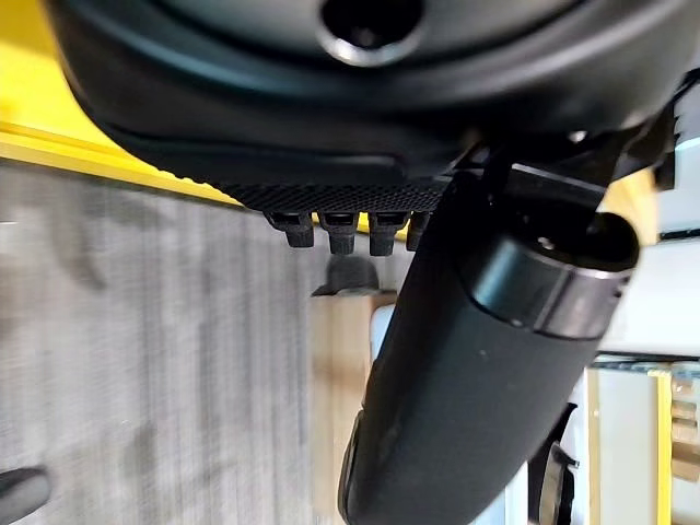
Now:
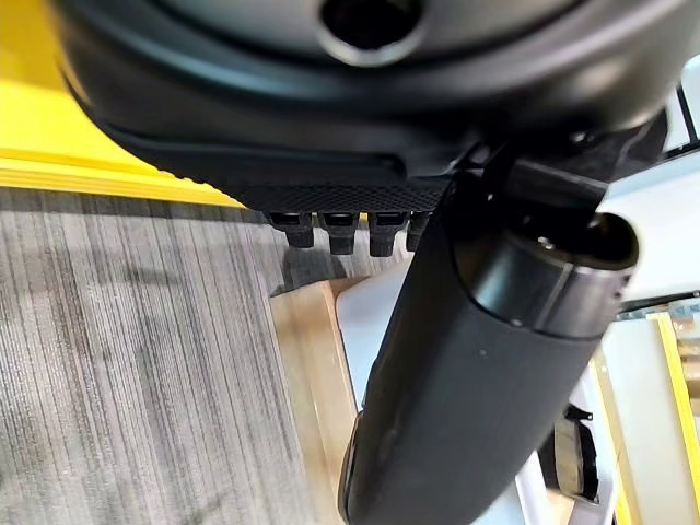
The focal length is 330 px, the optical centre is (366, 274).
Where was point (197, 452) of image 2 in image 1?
[228, 423]
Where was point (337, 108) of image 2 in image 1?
on the gripper
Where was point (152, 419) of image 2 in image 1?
[198, 388]
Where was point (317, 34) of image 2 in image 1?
on the gripper
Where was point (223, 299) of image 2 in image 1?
[272, 291]
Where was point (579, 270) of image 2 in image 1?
on the gripper
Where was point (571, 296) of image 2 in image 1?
on the gripper
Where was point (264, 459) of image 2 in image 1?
[280, 439]
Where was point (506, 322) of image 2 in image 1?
on the gripper
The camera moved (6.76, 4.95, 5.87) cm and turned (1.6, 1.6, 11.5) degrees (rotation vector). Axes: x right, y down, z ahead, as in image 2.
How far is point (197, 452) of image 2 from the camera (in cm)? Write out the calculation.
Match in image 1: (228, 423)
Lens distortion: small
Without the rotation = (228, 423) rotated by (-1.6, -1.6, -11.5) degrees = (249, 462)
Parallax in x = 249 − 197 = 52 px
Pixels from centre = 249 − 366 = -117 px
Depth = (focal length × move right − pixels from centre × move ahead) / parallax = (330 × 6.76 − (-117) × 5.87) / 52 = (2230.8 − (-686.79)) / 52 = 2917.59 / 52 = 56.1 cm
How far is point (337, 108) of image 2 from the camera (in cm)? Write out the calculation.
Match in image 1: it moves with the camera, so can't triangulate
Estimated depth ≈ 4.7 cm
